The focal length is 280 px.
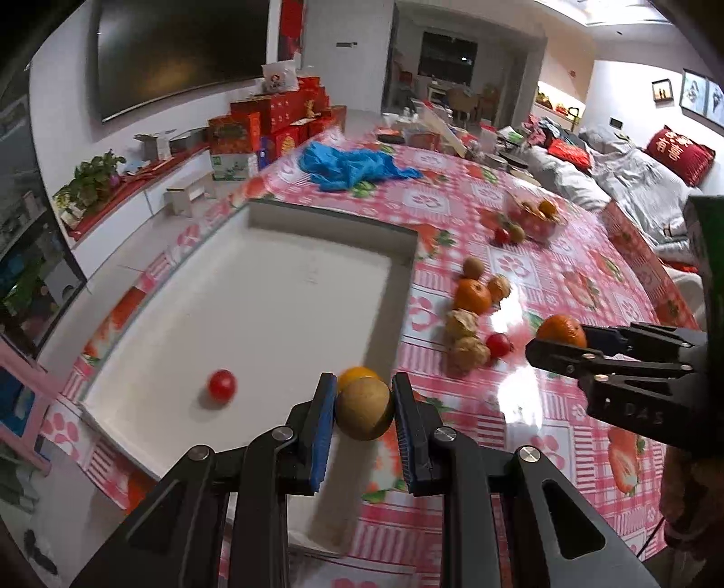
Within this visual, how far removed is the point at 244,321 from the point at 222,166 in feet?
6.33

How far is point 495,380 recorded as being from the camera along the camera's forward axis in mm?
213

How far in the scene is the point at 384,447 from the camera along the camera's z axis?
6.77 inches

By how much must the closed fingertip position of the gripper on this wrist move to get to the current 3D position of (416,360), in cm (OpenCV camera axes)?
(4.2, 0.7, 9.0)

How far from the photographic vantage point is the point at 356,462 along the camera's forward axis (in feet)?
0.53

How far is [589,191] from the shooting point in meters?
1.18

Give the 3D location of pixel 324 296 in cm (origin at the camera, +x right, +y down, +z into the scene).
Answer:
(-3.7, -1.2, 25.3)

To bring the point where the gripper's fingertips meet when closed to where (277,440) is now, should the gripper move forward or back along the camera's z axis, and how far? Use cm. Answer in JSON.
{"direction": "back", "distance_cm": 5.7}

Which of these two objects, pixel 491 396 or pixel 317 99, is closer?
pixel 491 396

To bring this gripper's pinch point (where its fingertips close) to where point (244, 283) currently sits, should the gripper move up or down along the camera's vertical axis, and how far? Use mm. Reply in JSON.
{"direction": "up", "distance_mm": 60}

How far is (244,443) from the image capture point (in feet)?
0.52

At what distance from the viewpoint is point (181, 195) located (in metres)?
1.25

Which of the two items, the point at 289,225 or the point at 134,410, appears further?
the point at 289,225

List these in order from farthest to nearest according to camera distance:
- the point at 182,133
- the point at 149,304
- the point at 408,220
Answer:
the point at 182,133 → the point at 408,220 → the point at 149,304

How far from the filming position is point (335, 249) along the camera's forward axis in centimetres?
29.9

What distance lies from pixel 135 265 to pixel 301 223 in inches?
50.50

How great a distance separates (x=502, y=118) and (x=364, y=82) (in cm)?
258.5

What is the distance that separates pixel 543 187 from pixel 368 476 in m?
2.23

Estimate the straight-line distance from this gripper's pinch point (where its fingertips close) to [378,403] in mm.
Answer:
31

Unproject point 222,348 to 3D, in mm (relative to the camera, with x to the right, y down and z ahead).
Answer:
(-114, 32, 203)

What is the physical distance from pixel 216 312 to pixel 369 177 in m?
0.35

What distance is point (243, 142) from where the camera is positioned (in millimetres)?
1459

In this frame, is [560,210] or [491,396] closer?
[491,396]

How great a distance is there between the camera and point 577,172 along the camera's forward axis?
1.38 meters

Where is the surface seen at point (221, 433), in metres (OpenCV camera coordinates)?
(-0.097, 0.085, 0.159)

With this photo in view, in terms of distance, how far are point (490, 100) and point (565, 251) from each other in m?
5.33

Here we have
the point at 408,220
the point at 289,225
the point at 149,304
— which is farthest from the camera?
the point at 408,220
